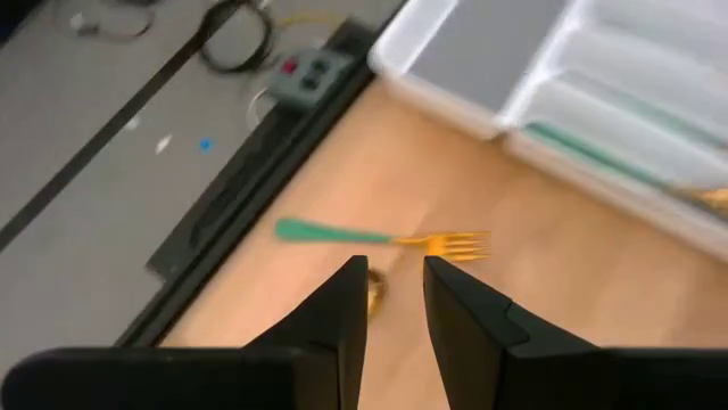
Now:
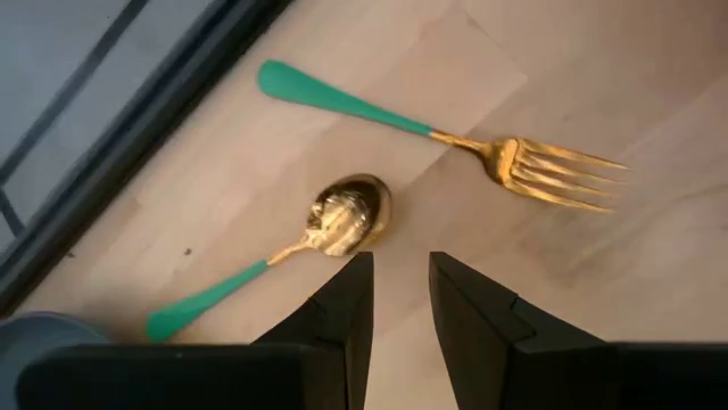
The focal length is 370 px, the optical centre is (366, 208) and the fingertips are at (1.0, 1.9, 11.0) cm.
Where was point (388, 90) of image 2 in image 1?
[359, 222]
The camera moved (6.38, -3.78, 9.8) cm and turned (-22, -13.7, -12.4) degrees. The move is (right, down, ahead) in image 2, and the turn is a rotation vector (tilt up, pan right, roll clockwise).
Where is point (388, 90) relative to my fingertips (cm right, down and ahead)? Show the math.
Match in image 1: (359, 222)
Lens distortion: small
Without the rotation = (359, 222) rotated by (22, 13.7, 12.4) degrees = (465, 82)
Disparity in x = 465 - 388 = 77 px
Pixels from centre = 465 - 366 = 99 px
Depth = (focal length × move right - pixels from centre × move ahead) / disparity = (370 × 6.38 - 99 × 9.8) / 77 = (2360.6 - 970.2) / 77 = 1390.4 / 77 = 18.1 cm
Right of the camera = (x - centre x) × depth / focal length = (388 - 366) × 18.1 / 370 = 1.1 cm
Down from the camera = (y - centre y) × depth / focal length = (90 - 208) × 18.1 / 370 = -5.8 cm
From the fingertips = (right, down, depth) - fingertips = (1.1, -5.8, 18.1) - (1.0, 1.9, 11.0) = (0.1, -7.7, 7.1) cm
Between the fingers? no
